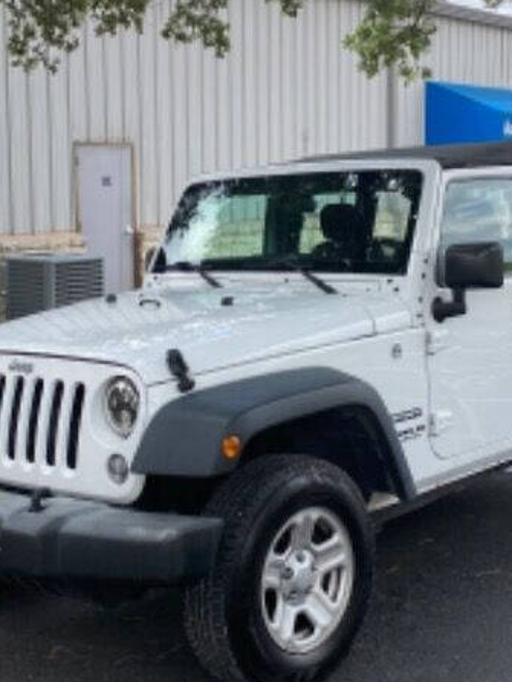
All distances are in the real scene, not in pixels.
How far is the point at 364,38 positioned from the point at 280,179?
8.79 metres

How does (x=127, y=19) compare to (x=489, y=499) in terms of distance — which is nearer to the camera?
(x=489, y=499)

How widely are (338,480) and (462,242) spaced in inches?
55.2

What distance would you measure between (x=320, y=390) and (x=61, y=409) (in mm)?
880

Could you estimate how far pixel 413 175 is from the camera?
4.99m

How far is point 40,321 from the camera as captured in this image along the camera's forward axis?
15.5 feet

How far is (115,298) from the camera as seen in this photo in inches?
206

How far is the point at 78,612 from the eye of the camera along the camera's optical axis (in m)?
4.97

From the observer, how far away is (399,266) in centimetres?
477

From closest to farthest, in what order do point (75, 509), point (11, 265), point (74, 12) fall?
1. point (75, 509)
2. point (74, 12)
3. point (11, 265)

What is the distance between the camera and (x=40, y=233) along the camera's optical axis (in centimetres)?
1419

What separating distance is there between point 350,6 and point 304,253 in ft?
47.0

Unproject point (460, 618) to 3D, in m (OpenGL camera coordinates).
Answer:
(0.84, -1.13, -4.79)

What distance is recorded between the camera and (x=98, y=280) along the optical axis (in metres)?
13.1

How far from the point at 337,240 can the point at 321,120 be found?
532 inches

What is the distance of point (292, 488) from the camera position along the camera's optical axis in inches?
154

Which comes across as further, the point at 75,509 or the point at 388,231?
the point at 388,231

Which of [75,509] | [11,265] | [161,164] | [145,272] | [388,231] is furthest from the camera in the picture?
[161,164]

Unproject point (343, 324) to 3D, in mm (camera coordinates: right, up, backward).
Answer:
(327, 62, -4354)

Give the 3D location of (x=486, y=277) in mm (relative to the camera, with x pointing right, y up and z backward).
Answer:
(899, 248, -4496)

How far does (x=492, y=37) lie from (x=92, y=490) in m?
21.2

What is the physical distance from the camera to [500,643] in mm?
4533
